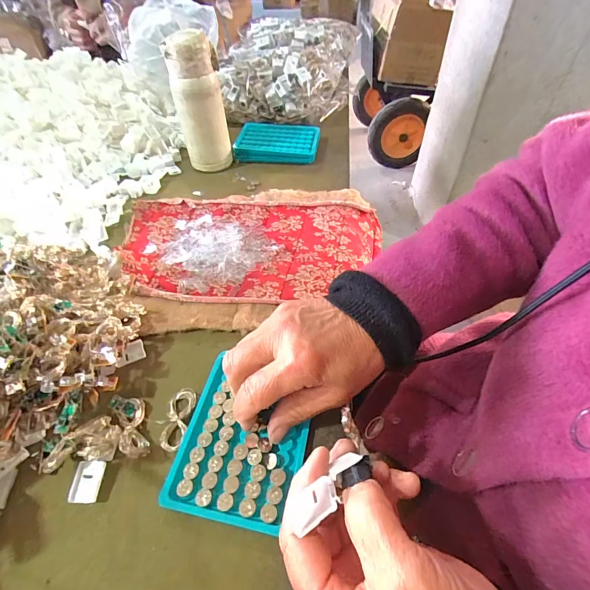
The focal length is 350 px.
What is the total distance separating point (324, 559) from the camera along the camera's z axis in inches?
7.02

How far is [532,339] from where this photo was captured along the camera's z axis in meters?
0.257

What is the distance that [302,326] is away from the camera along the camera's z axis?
24.3cm

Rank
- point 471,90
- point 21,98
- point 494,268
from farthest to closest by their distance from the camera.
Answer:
point 471,90 → point 21,98 → point 494,268

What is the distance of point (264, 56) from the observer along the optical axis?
61.5 centimetres

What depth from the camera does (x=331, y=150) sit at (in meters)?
0.598

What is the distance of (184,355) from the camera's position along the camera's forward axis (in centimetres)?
33.9

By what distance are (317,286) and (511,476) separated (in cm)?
22.8

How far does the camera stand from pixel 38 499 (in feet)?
0.850

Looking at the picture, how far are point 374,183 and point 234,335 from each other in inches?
63.36

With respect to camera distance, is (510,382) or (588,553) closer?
(588,553)

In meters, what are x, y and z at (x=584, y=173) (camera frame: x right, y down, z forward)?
(0.211, -0.088, 0.256)

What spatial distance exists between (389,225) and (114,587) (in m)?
1.539

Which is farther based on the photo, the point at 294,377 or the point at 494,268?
the point at 494,268

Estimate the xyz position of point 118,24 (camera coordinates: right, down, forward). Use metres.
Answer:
(-0.378, -0.580, 0.753)

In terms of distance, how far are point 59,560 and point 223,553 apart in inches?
4.33

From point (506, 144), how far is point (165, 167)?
3.382ft

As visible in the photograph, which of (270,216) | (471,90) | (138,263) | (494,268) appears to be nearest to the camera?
(494,268)

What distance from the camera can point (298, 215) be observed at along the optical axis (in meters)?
0.459

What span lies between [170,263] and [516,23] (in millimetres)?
1032

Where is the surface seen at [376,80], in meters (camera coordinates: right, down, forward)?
(0.356, -0.941, 1.539)

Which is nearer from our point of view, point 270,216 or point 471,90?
point 270,216

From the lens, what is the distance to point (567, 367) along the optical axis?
227 millimetres
